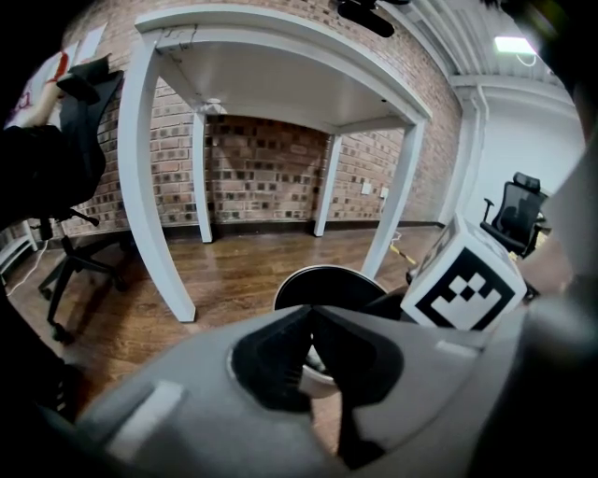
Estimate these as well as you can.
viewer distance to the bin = 29 centimeters.
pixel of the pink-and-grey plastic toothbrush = Not in the image.
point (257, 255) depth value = 67 centimeters.
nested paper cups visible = No.
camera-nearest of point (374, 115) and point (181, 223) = Point (374, 115).
